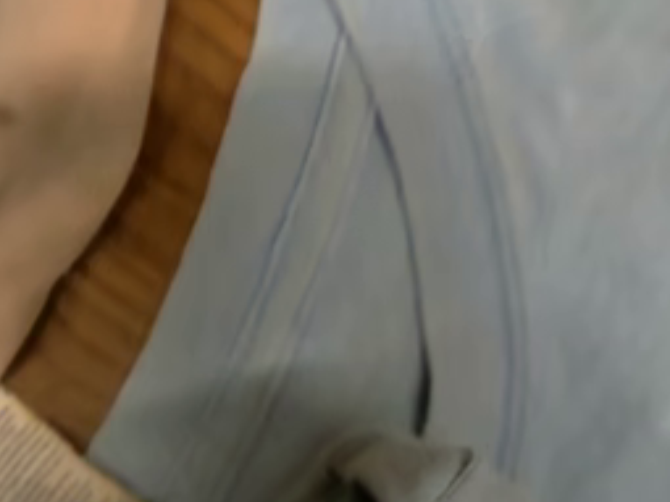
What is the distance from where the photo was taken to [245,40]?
0.154 m

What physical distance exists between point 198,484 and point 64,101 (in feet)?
0.216

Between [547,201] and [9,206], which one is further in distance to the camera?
[547,201]

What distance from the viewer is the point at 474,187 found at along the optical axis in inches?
5.95

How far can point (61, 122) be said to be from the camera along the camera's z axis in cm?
12.8

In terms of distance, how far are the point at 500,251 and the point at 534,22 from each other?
0.044m

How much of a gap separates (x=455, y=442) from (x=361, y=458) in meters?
0.017

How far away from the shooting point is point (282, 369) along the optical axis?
0.148 meters

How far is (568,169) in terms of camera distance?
152 mm

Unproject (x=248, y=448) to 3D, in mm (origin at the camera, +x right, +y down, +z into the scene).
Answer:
(-14, 33, 146)

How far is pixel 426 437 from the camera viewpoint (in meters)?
0.147

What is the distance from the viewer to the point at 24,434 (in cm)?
14.6

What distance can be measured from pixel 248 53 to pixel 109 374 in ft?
0.199

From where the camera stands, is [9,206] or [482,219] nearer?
[9,206]

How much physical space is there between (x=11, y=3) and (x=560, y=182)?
0.094 meters

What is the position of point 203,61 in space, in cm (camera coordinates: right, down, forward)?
(-2.3, -3.4, 15.3)

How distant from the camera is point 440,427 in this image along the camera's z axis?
14.7cm

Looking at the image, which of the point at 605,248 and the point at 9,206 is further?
the point at 605,248

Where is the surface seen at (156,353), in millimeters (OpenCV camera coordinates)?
(-30, 17, 148)

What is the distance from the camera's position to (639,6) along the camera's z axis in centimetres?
15.7

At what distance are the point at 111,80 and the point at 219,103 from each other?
1.00 inches
